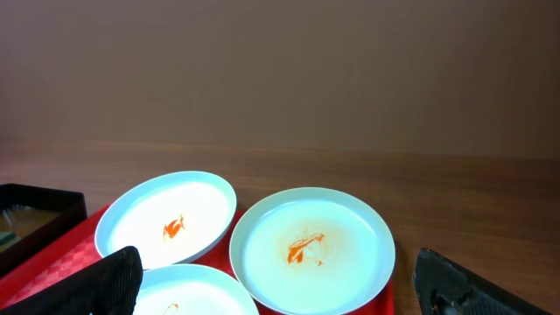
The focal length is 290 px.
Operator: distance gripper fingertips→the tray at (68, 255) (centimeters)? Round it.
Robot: 38
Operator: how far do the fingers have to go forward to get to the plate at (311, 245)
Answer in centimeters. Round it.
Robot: 19
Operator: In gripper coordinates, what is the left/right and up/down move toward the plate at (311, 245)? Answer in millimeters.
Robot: 40 to the right, 166 down
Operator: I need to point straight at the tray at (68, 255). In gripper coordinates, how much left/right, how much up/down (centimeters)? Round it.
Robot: 27 to the left, 19 down
